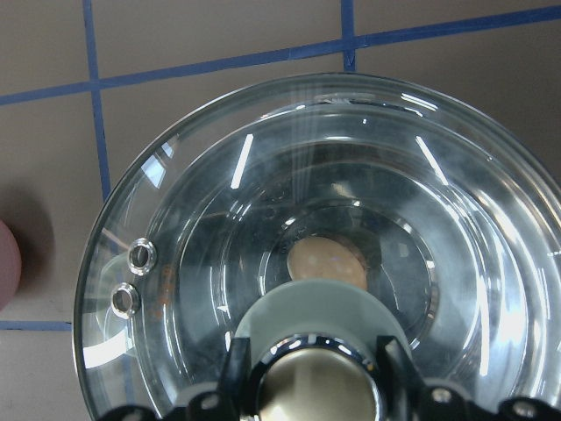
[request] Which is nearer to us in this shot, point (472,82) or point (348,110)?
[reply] point (348,110)
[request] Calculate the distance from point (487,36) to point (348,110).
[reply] 169 mm
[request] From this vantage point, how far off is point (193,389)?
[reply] 115 mm
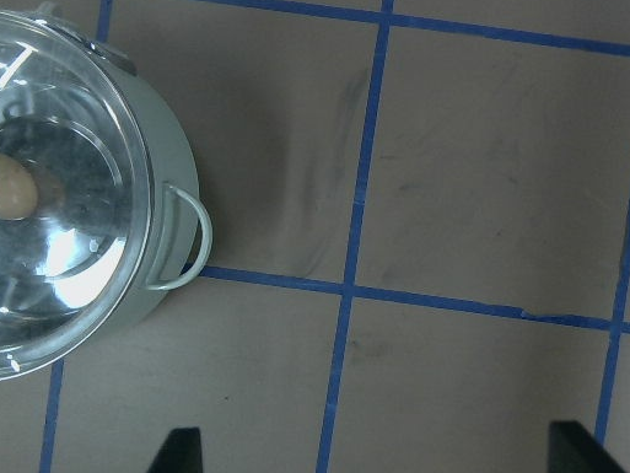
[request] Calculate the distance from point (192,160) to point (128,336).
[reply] 170 mm
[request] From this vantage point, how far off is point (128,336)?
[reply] 507 mm
